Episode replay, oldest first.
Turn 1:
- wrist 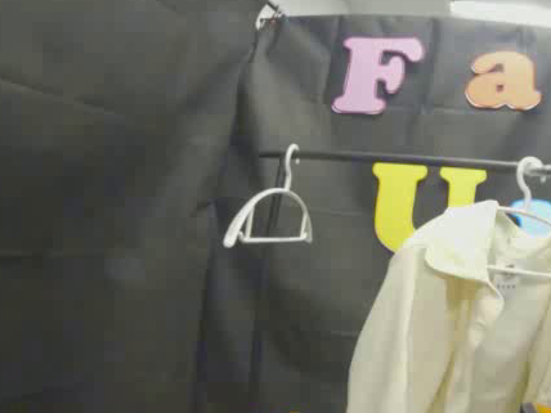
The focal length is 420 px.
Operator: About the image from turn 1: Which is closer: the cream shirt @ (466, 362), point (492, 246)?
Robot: The cream shirt @ (466, 362)
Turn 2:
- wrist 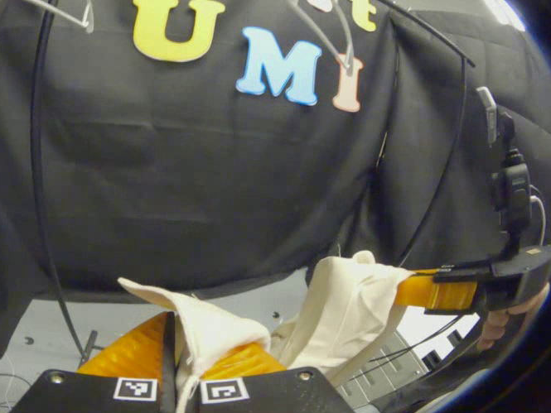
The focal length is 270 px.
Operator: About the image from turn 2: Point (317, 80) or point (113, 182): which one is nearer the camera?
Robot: Point (113, 182)
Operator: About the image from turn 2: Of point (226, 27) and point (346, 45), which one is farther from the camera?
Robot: Point (346, 45)
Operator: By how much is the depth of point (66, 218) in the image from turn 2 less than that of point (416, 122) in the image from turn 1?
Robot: 47.9 cm
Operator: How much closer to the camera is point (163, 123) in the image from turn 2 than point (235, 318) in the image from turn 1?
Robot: 52.1 cm
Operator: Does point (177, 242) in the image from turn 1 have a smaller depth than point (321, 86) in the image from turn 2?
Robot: No
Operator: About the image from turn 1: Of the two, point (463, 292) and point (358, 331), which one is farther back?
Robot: Point (358, 331)
